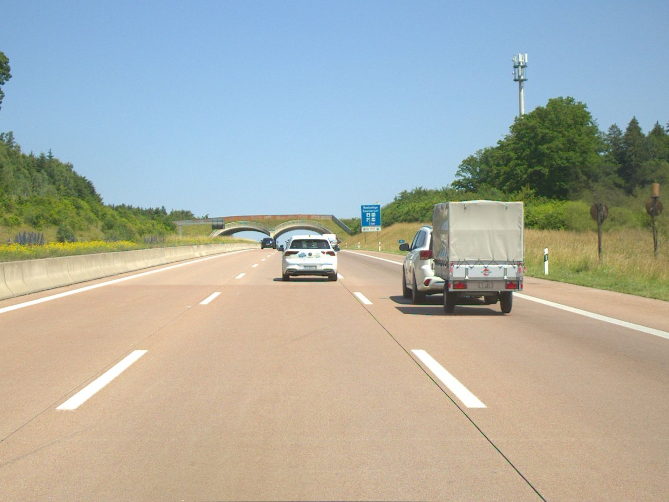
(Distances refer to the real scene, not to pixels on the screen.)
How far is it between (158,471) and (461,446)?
233cm

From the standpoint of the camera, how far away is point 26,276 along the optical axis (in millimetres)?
34237

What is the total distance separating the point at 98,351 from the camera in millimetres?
18157

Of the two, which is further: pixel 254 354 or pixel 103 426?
pixel 254 354

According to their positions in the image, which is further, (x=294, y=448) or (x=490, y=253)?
(x=490, y=253)

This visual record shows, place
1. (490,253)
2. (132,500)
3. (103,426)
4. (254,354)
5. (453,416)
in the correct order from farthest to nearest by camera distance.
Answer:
(490,253)
(254,354)
(453,416)
(103,426)
(132,500)

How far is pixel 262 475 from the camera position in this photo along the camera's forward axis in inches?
356

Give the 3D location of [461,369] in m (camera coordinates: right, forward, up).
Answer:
(1.41, 15.93, -1.31)

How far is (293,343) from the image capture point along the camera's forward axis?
19.5 m

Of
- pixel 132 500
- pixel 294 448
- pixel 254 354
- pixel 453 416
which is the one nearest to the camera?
pixel 132 500

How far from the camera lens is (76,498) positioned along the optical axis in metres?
8.23

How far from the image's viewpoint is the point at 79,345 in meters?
18.9

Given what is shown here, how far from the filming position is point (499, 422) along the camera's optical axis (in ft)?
37.8

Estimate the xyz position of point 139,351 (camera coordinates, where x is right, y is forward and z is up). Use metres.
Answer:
(-2.49, 18.32, -1.27)

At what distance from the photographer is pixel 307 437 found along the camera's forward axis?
10.7 metres

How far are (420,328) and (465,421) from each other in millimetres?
11066

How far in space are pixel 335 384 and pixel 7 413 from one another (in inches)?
142

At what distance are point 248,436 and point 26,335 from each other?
10760 mm

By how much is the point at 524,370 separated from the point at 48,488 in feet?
27.0

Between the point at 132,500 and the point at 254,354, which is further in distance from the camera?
the point at 254,354

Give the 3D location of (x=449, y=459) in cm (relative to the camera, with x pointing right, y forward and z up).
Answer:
(77, 964, -139)

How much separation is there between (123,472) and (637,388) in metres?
6.56

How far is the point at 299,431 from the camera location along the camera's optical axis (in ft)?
35.9
